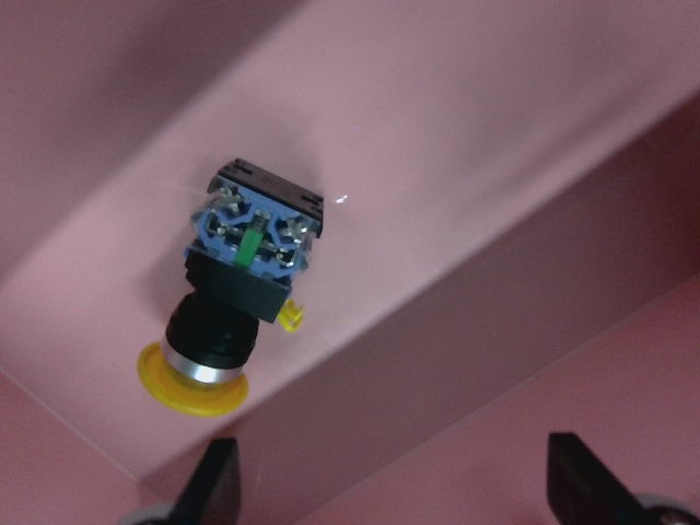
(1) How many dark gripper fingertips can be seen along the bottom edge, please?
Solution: There are two dark gripper fingertips.
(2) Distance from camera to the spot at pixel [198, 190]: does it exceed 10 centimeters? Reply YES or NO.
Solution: YES
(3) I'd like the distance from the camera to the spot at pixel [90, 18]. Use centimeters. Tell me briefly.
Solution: Roughly 15.3 centimeters.
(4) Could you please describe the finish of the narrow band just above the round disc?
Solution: Shiny, silvery and metallic
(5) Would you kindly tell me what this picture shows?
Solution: A push-button switch with a yellow disc-shaped end and a blue and black body lies in a pinkish bin, with parts of a gripper in view.
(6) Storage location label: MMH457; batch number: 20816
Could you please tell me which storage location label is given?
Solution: The storage location label is MMH457.
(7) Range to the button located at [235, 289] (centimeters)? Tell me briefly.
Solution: It's 15.3 centimeters away.
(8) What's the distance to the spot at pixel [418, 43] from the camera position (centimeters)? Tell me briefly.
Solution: The camera is 15.7 centimeters from the spot at pixel [418, 43].
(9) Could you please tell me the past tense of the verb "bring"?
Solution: The past tense of "bring" is "brought".
